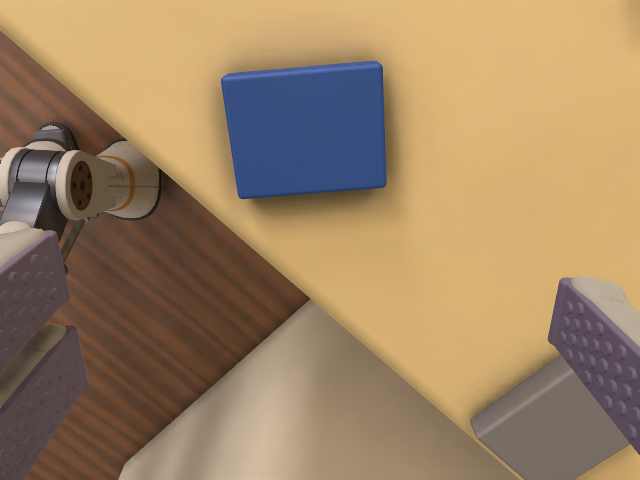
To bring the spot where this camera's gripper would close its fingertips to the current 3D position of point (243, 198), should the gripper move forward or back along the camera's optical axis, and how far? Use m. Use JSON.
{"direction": "forward", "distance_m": 0.077}

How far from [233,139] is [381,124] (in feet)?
0.186

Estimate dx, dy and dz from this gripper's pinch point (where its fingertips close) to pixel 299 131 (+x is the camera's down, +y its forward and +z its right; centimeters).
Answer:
(-5.9, 6.6, -0.7)

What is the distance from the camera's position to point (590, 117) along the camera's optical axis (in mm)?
211

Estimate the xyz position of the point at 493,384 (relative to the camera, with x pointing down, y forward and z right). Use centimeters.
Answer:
(7.3, 26.3, 8.8)

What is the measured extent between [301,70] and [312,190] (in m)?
0.046

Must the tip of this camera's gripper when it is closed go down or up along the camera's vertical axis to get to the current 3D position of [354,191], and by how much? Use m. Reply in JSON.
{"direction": "up", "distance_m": 0.038}

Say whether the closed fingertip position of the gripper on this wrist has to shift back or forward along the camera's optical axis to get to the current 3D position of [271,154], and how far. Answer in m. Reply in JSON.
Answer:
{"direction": "forward", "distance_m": 0.070}

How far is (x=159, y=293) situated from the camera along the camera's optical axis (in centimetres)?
121.5

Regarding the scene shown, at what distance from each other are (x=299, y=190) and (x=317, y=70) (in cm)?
4.6

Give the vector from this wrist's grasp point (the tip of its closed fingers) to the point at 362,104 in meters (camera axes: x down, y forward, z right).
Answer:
(-0.068, 0.063, 0.017)

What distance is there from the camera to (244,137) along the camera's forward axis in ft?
0.652

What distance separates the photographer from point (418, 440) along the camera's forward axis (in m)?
0.632

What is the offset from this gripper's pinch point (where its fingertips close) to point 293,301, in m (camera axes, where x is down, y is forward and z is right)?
(0.128, 1.096, -0.061)

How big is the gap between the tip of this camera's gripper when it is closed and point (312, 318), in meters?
1.017

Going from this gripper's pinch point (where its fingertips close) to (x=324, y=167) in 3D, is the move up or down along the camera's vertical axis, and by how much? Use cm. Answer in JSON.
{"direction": "up", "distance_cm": 4.6}

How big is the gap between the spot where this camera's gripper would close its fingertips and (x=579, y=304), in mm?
62

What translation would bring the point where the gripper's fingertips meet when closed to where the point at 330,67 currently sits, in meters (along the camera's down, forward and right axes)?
(-0.081, 0.058, 0.005)

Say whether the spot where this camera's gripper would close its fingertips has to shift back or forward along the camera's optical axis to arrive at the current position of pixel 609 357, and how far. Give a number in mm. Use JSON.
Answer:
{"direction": "back", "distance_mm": 23}

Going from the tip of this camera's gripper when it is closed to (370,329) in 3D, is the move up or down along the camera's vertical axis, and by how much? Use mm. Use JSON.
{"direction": "down", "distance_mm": 25}
